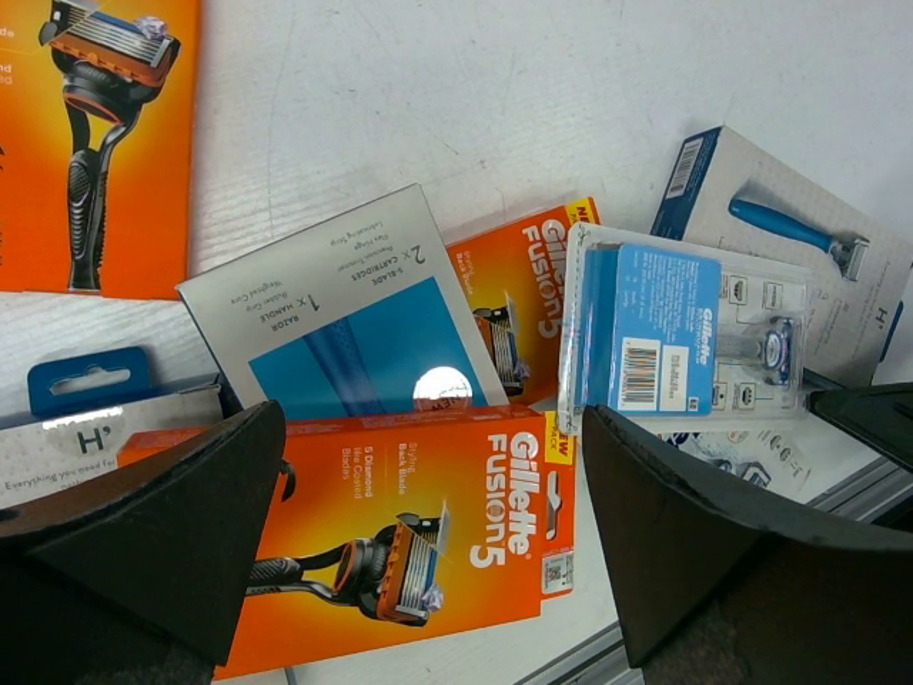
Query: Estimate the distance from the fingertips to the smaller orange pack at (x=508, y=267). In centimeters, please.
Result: My estimate: 17.2 cm.
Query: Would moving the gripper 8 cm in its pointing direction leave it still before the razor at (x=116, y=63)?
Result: Yes.
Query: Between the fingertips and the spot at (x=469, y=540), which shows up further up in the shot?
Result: The fingertips are further up in the shot.
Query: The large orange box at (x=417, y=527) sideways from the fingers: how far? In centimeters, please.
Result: Around 1.1 cm to the left.
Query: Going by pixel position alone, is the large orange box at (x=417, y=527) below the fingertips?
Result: Yes.
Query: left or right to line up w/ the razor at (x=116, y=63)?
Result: Easy: left.
